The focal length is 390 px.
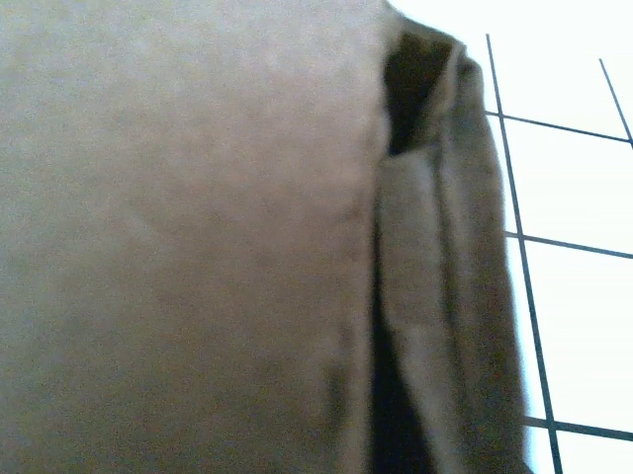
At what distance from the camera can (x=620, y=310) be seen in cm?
21.0

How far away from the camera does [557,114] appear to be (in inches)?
11.19

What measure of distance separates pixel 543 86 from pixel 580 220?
12.4 centimetres

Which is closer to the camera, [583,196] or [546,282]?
[546,282]

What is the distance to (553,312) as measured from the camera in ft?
0.669

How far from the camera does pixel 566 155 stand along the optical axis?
264mm

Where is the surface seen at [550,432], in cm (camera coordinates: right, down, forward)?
(10.6, 8.6, 17.4)

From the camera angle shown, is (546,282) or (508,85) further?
(508,85)

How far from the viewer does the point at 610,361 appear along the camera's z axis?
195 millimetres

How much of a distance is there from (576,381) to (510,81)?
22.0 centimetres

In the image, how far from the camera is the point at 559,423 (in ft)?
0.580

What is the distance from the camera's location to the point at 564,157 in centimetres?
26.3

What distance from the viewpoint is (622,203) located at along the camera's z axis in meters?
0.249

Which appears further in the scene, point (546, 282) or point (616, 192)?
point (616, 192)

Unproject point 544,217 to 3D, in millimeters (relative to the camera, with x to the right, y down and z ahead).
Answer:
(138, -14, 235)

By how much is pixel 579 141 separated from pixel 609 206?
5.5 centimetres

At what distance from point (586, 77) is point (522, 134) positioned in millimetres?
105
